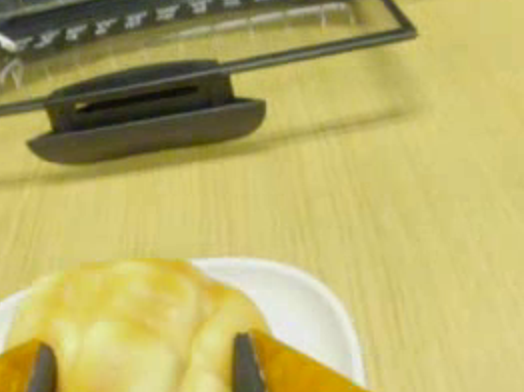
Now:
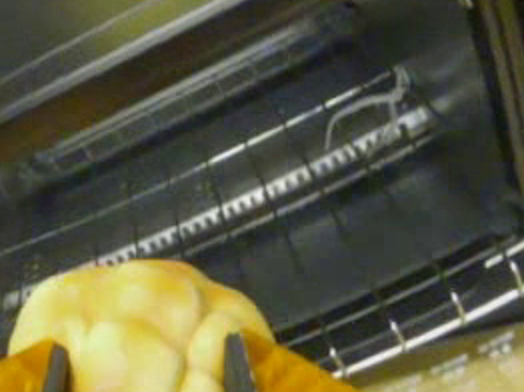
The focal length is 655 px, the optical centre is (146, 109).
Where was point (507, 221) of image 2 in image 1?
out of view
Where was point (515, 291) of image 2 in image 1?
out of view
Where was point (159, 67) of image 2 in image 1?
out of view
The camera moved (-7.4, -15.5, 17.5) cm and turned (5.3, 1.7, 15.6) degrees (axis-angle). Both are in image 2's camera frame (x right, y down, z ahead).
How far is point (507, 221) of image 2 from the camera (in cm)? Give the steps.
In image 1: out of view, so can't triangulate
Depth ~ 23.1 cm
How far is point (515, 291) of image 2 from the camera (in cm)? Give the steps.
In image 1: out of view, so can't triangulate
Depth ~ 20.5 cm
